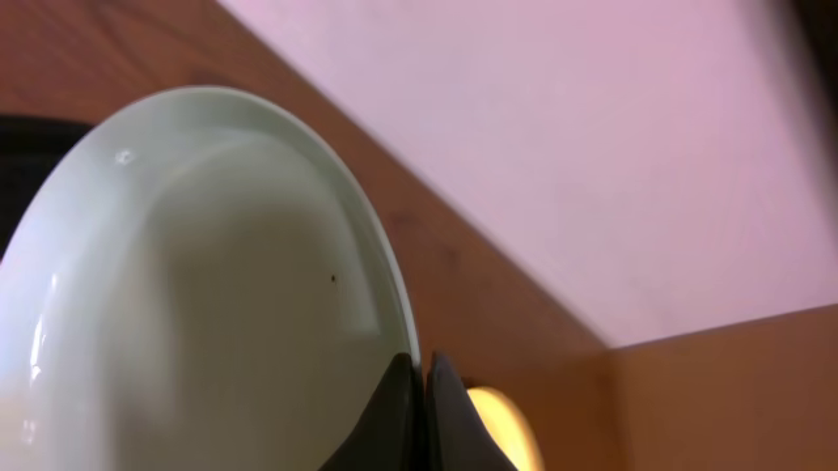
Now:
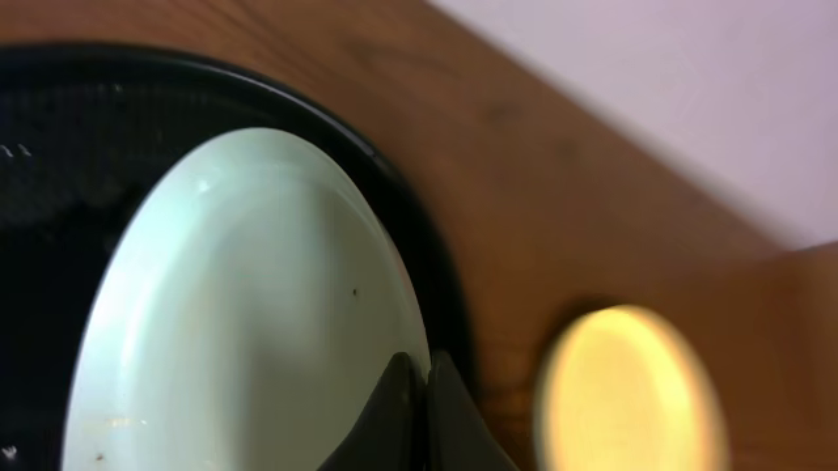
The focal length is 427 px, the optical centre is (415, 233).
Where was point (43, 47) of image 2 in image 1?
[42, 125]
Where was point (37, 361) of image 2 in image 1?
out of view
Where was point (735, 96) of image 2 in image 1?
[572, 232]
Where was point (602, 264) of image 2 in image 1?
[474, 352]
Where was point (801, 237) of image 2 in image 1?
[617, 339]
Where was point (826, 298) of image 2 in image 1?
[629, 389]
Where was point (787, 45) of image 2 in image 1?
[601, 206]
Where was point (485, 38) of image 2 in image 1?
[401, 160]
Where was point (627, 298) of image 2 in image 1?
[491, 381]
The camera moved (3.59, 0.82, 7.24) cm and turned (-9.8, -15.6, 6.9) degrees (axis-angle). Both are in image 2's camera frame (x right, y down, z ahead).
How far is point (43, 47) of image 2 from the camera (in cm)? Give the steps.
Same point in image 1: (42, 125)
Lens distortion: small
Without the rotation = (42, 125) rotated by (9.8, 15.6, -6.9) degrees = (187, 104)
Parallax in x = 187 - 43 = 144 px
Pixels from centre = 187 - 415 = -228 px
Depth = (focal length · move right - pixels from centre · move ahead) / parallax = (427 · 3.59 - (-228) · 7.24) / 144 = (1532.93 - (-1650.72)) / 144 = 3183.65 / 144 = 22.1 cm
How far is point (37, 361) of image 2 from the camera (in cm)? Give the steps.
Same point in image 1: out of view, so can't triangulate
Depth ≈ 19.4 cm
